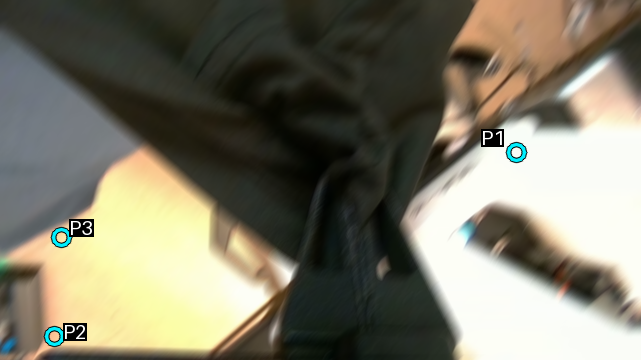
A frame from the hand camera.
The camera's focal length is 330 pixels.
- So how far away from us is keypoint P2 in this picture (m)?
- 0.941 m
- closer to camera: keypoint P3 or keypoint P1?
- Keypoint P1
